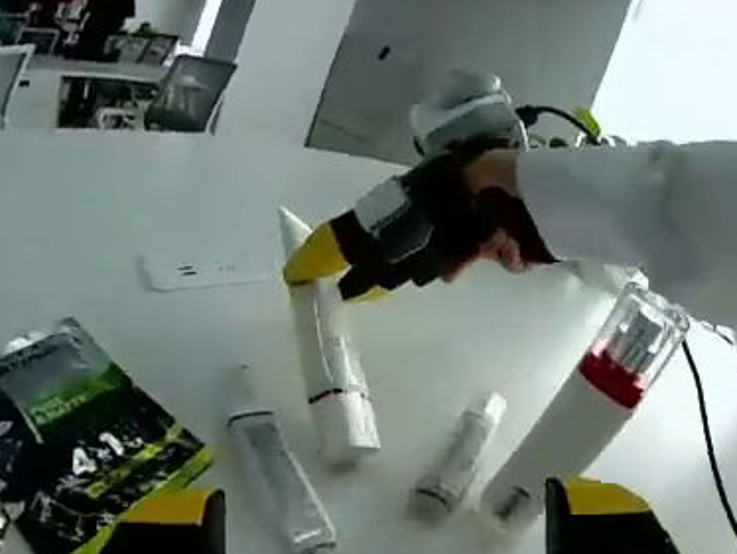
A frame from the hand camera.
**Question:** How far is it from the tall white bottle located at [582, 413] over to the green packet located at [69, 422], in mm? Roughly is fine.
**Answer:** 272 mm

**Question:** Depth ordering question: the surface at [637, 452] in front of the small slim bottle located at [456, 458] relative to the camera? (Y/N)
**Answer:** N

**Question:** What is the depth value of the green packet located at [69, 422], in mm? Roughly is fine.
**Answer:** 178 mm

